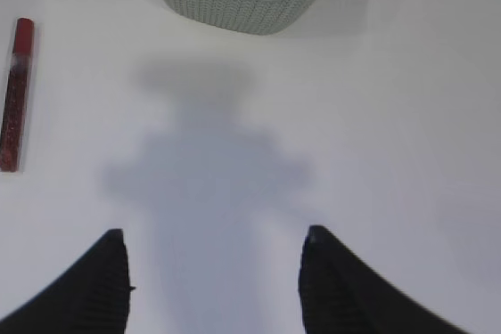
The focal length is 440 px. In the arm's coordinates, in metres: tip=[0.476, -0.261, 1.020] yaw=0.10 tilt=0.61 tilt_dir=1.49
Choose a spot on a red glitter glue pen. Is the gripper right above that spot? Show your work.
Red glitter glue pen: at (16, 93)
Where the gripper would land: (172, 229)
Offset right in the image ≈ -0.127 m
Offset up in the image ≈ 0.111 m
Image right, in the arm's axes = (cos(yaw), sin(yaw)) = (cos(0.10), sin(0.10)) = (0.995, 0.100)
Image up, in the arm's axes = (-sin(yaw), cos(yaw)) = (-0.100, 0.995)
Move = offset right × image right + offset up × image up = -0.127 × (0.995, 0.100) + 0.111 × (-0.100, 0.995) = (-0.137, 0.098) m
New position = tip + move = (0.476, -0.261) + (-0.137, 0.098) = (0.339, -0.163) m
Length of the move = √((-0.137)² + 0.098²) = 0.168 m
Lined up (within 0.02 m)? 0.168 ≥ 0.02, so no
